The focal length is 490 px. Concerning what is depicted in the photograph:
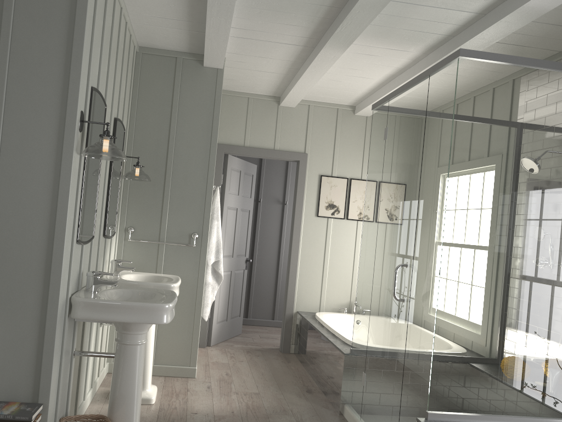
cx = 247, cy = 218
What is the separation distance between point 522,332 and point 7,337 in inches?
102

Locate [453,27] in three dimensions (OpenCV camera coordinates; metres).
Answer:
(1.36, -1.26, 3.20)

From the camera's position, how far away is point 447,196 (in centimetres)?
249

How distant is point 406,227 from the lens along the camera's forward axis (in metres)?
2.91

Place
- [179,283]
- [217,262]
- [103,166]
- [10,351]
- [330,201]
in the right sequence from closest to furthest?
[10,351], [103,166], [179,283], [217,262], [330,201]

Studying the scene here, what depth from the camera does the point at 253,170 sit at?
5.95 meters

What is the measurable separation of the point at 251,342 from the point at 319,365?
1456 mm

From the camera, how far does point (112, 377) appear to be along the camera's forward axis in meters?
2.76

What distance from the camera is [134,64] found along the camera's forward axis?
4003mm

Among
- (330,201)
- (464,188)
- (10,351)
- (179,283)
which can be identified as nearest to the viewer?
(10,351)

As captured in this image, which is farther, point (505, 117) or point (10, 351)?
point (505, 117)

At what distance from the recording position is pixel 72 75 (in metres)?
2.36

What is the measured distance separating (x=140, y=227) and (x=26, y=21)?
6.80 ft

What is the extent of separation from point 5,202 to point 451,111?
229 cm

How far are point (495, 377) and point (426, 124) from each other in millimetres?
1416

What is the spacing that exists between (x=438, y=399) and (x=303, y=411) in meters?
1.39

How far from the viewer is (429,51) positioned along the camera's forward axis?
3.65 m

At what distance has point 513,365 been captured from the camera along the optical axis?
8.29ft

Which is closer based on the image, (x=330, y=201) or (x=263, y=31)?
(x=263, y=31)

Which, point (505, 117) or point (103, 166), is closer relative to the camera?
point (505, 117)

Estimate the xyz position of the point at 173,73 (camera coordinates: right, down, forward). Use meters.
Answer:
(-0.63, -1.25, 4.17)

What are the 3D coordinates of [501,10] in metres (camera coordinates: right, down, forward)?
(1.49, -1.21, 2.82)

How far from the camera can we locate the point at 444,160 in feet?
8.34
